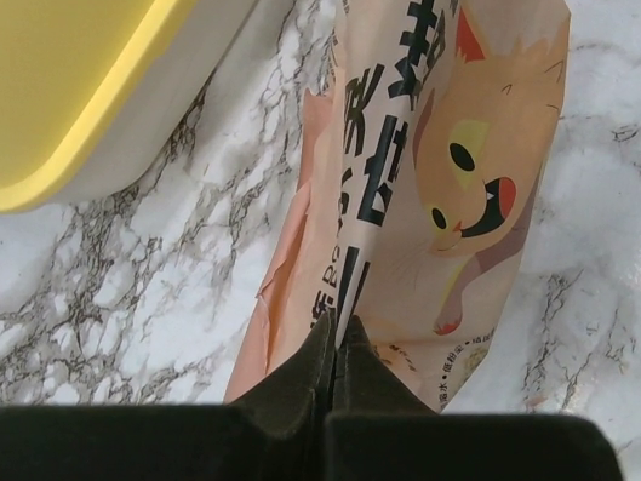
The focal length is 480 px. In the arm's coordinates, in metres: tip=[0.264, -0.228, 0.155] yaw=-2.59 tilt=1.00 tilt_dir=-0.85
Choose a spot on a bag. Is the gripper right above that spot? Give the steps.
Bag: at (427, 138)
Spot straight below the gripper: (411, 320)
Error right in the image ≈ 0.027 m
Error up in the image ≈ 0.062 m
Image right, in the arm's axes = (cos(yaw), sin(yaw)) = (cos(-2.59), sin(-2.59)) = (-0.852, -0.524)
Image up, in the arm's axes = (-sin(yaw), cos(yaw)) = (0.524, -0.852)
Move = error right · image right + error up · image up = 0.027 · (-0.852, -0.524) + 0.062 · (0.524, -0.852) = (0.009, -0.067) m
Goal = tip + move = (0.264, -0.228) + (0.009, -0.067) = (0.273, -0.295) m
Distance to move = √(0.009² + (-0.067)²) = 0.068 m
Lined up (within 0.02 m)? 0.068 ≥ 0.02, so no
